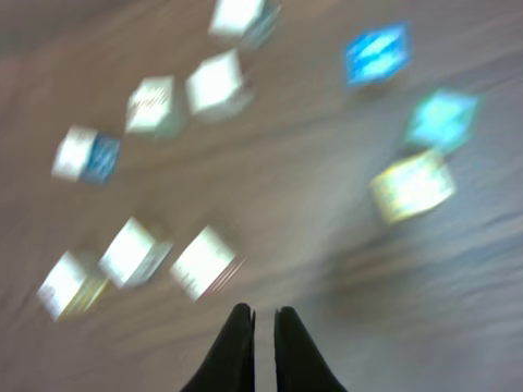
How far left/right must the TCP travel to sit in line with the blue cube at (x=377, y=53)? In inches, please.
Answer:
right: 2.5 inches
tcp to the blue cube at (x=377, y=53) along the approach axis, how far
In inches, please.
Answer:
6.5 inches
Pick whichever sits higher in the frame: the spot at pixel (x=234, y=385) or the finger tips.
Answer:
the finger tips
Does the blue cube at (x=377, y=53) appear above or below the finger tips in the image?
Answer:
above
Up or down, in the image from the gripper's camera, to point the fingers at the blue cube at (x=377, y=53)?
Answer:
up
